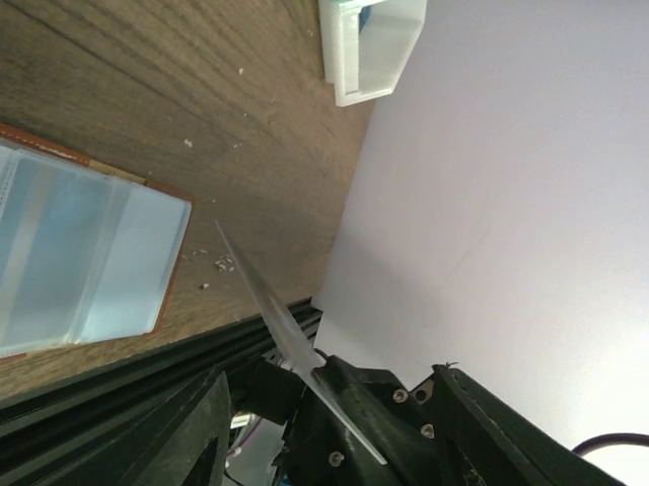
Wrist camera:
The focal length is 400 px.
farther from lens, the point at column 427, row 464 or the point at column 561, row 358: The point at column 561, row 358
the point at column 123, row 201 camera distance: 9 inches
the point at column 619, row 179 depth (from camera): 26 inches
